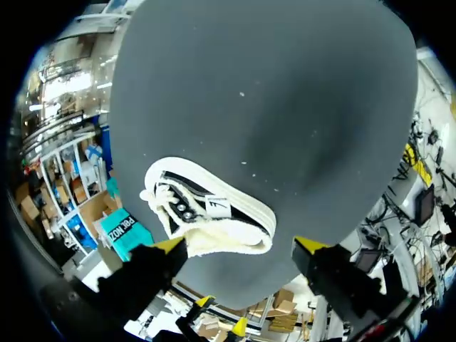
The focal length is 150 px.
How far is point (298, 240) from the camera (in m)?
0.093
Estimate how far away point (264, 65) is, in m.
0.143
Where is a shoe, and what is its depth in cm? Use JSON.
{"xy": [197, 206], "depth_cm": 19.8}
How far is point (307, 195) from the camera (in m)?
0.199
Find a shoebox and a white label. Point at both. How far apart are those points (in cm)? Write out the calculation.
Shoebox: pixel (125, 231), depth ≈ 43.4 cm
White label: pixel (217, 206), depth ≈ 20.1 cm
Offset across the image ≈ 43.3 cm
Depth offset = 43.4 - 20.1 = 23.3 cm
Total distance = sqrt(offset across the image^2 + depth offset^2) = sqrt(43.3^2 + 23.3^2) = 49.2 cm
